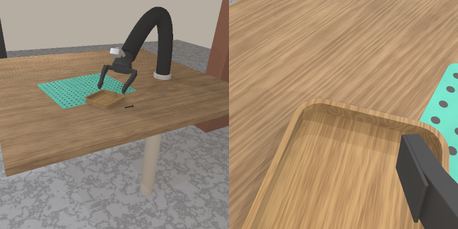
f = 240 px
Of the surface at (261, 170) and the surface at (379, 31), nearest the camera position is the surface at (261, 170).
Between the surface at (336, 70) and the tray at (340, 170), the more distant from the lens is the surface at (336, 70).
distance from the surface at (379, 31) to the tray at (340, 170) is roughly 17 centimeters
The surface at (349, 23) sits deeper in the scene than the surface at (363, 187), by 11 centimeters.
